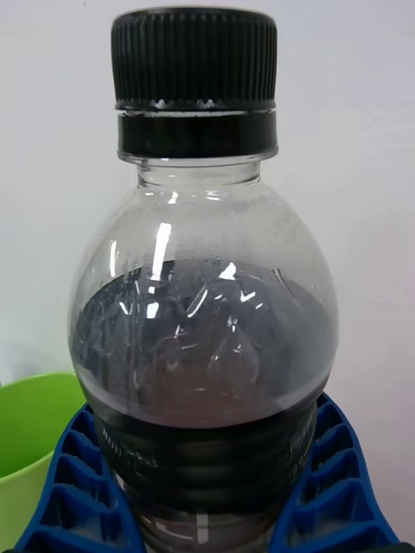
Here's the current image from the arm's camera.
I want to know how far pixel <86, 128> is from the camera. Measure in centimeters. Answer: roughly 32.0 cm
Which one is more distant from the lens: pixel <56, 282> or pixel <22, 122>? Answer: pixel <56, 282>
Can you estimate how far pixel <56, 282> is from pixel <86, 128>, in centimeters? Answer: roughly 18.5 cm
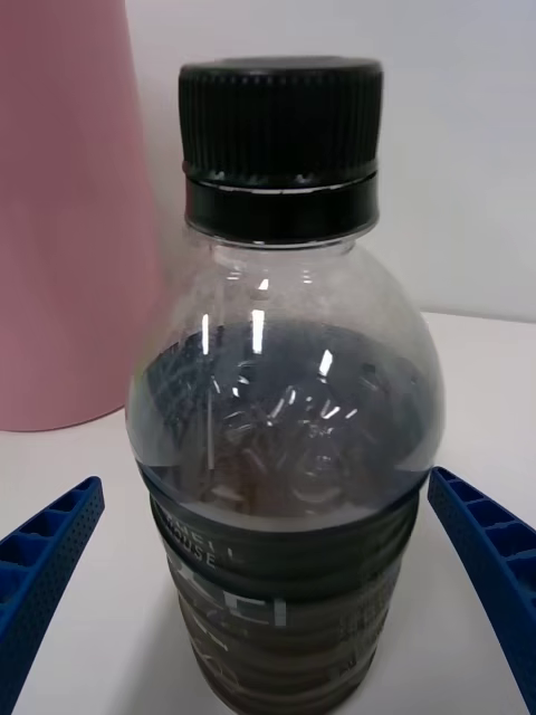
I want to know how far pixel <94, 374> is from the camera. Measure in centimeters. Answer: roughly 24.8 cm
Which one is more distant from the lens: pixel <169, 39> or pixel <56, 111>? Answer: pixel <169, 39>
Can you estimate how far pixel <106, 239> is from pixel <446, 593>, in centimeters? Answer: roughly 22.4 cm
